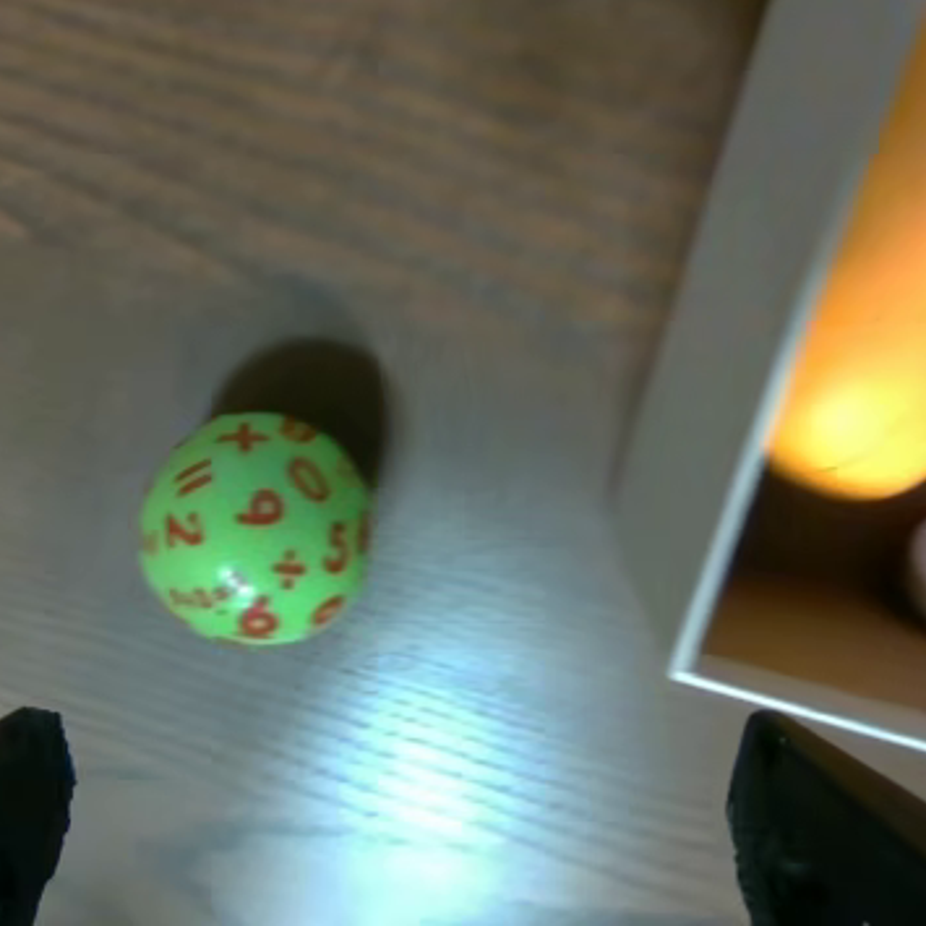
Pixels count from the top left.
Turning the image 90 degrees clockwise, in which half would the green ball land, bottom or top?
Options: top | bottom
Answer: top
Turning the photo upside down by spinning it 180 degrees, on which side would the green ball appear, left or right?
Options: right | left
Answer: right
